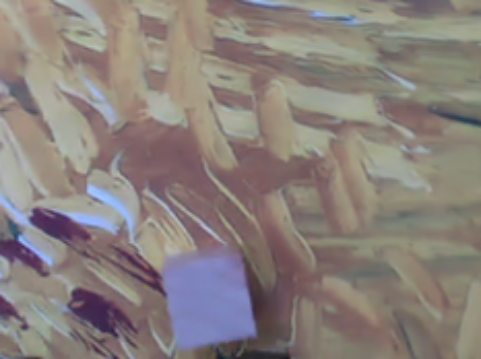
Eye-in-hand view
If I flick the painted cloth at [360, 56] sideways toward whichever left-or-right border of the image is farthest, does it go right or left?
left
To push the painted cloth at [360, 56] off the nearer of the photo's left and right edges, which side of it do I poke, left or right?
left
